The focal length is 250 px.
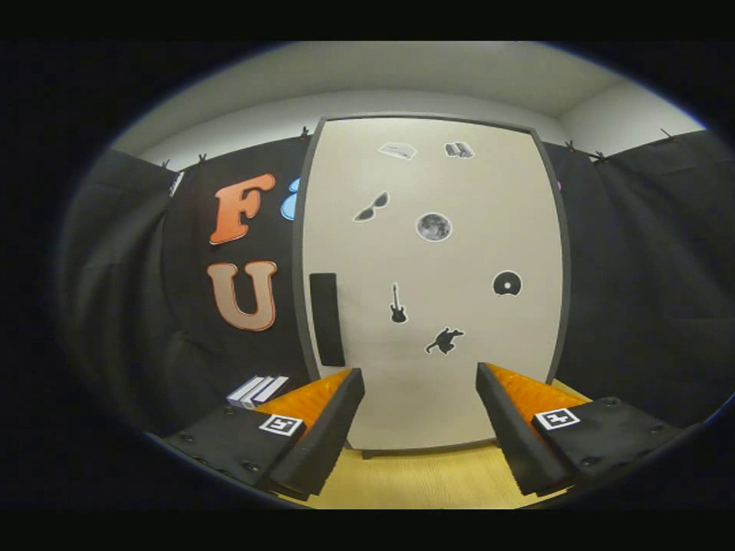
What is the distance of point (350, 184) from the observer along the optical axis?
329 mm

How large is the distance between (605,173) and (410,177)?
1.166 meters

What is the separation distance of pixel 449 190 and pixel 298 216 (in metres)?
0.212

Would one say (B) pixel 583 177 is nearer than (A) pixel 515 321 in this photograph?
No

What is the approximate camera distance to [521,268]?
0.306 meters

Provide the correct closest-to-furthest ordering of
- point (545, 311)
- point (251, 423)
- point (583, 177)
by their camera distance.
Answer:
point (251, 423) → point (545, 311) → point (583, 177)

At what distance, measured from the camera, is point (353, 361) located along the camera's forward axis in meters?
0.330

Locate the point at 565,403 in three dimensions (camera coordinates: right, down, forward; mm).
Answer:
(82, 65, 69)

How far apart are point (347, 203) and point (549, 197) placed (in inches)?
12.22

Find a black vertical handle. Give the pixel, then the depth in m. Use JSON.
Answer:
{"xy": [326, 318], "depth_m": 0.313}

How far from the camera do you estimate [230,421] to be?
72mm

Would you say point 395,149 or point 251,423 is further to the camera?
point 395,149

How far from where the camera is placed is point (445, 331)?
31.8 centimetres

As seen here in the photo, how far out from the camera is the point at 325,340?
1.041 ft

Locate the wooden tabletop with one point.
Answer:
(419, 478)

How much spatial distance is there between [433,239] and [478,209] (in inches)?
3.31

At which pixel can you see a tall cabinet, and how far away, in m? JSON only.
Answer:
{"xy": [457, 252], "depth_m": 0.316}

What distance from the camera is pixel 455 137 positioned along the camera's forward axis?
321 millimetres

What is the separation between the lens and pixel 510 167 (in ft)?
1.020

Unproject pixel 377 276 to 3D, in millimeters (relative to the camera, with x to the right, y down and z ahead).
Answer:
(13, 2, 325)
